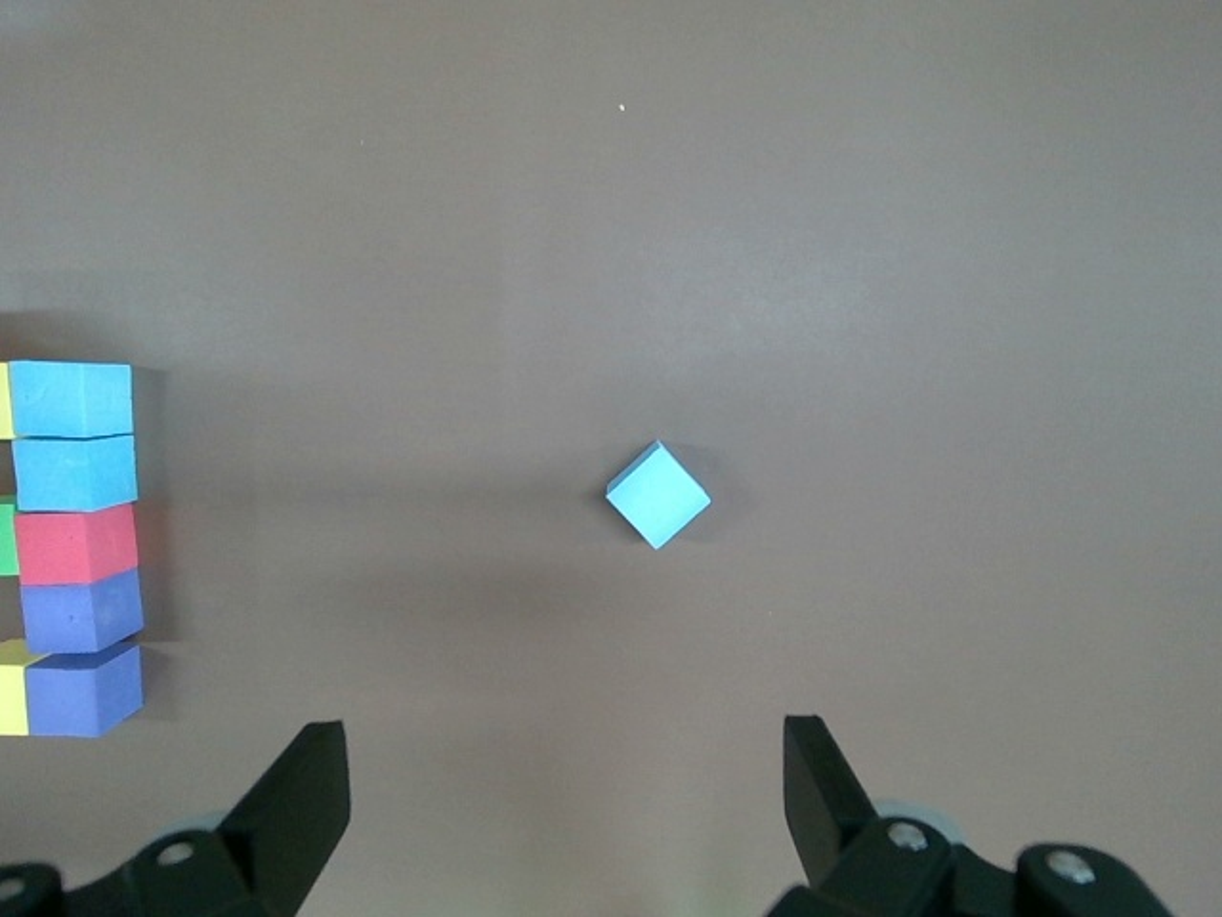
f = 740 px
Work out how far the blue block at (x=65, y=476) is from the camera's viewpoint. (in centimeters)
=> Depth: 59.8 centimeters.
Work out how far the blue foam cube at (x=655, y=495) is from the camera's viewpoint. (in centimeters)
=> Depth: 59.1 centimeters.
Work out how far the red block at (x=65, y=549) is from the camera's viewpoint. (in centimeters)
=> Depth: 60.6 centimeters.
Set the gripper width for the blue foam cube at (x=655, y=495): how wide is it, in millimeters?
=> Close to 61 millimeters.
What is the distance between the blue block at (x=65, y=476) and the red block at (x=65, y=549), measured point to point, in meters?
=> About 0.061 meters, straight-line.
